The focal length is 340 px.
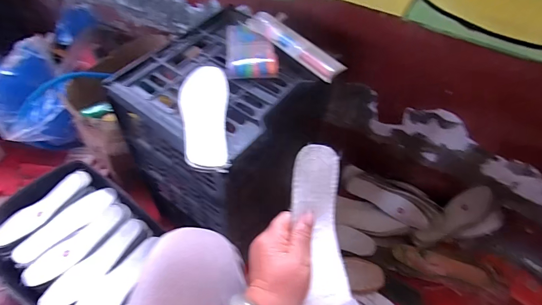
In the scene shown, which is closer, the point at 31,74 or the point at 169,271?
the point at 169,271

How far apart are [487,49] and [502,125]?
0.18 metres

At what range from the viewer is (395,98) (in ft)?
2.62

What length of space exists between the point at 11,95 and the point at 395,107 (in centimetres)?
98.9

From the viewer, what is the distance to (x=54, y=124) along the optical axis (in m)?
0.92

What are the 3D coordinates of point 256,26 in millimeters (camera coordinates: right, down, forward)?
(-28, -240, 651)

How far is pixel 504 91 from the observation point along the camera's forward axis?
2.208 feet

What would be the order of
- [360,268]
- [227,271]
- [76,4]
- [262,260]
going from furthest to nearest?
[76,4], [360,268], [227,271], [262,260]

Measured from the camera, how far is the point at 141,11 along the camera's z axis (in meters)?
1.06

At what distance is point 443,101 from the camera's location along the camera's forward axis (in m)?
0.75

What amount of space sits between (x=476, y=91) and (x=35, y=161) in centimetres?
121.0

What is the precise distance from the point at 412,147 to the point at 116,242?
73.9 cm

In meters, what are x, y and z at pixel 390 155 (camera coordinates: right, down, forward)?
(0.317, 0.010, 0.916)

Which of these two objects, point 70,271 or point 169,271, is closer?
point 169,271

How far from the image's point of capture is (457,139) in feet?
2.60

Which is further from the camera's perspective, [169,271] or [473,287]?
[473,287]

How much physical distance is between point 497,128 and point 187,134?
64.2cm

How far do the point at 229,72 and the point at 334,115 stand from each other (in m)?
0.41

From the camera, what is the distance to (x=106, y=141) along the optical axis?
810 mm

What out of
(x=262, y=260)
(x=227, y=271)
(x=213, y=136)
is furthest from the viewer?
(x=213, y=136)

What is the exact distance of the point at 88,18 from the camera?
1187 millimetres

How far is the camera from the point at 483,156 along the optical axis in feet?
2.58

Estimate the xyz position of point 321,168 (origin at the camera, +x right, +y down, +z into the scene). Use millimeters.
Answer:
(54, 18, 373)
